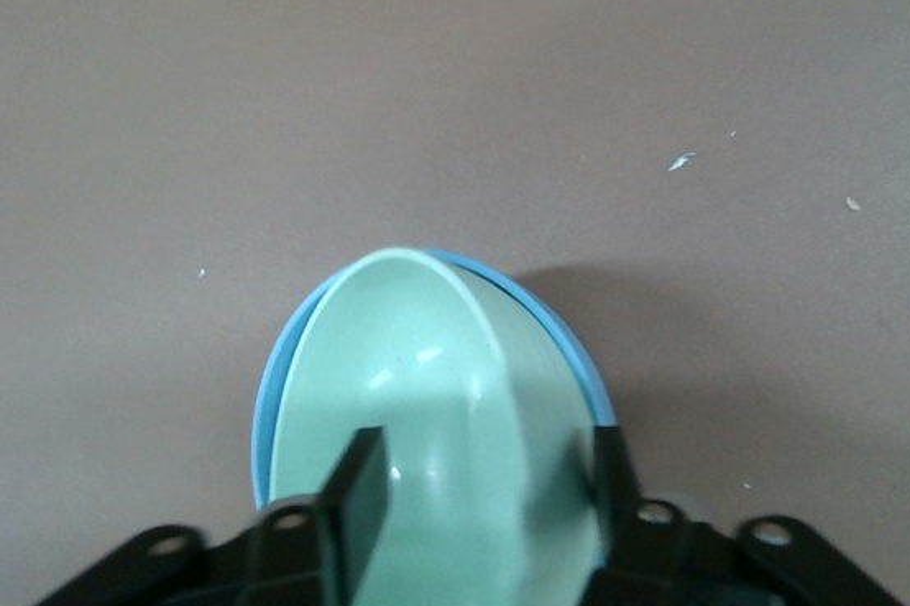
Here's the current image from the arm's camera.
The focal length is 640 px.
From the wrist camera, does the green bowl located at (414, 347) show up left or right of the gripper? left
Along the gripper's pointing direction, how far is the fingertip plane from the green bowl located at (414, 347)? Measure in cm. 3.4
